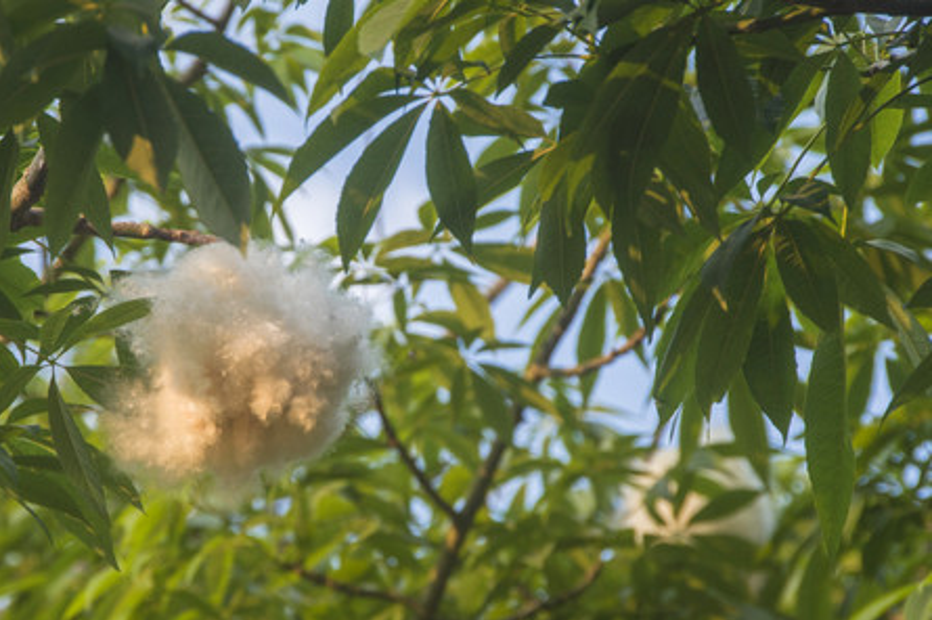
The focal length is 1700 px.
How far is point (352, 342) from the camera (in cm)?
102.2
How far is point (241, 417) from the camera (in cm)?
100.1
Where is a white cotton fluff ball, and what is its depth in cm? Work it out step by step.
Pixel: (237, 367)
Opposite edges: (116, 455), (340, 292)
Span in the image = √((340 − 116)² + (455 − 292)²) = 277 px
Real span ≈ 16.2 cm
Distance = focal length × real span ÷ span in the image = 1700 × 16.2 ÷ 277 = 99.4 cm
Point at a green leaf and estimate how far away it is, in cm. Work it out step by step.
Pixel: (830, 438)
Opposite edges: (828, 331), (832, 556)
Span in the image = √((832 − 828)² + (556 − 331)²) = 225 px
Real span ≈ 12.3 cm
Distance = focal length × real span ÷ span in the image = 1700 × 12.3 ÷ 225 = 92.9 cm
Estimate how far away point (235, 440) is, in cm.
101.3
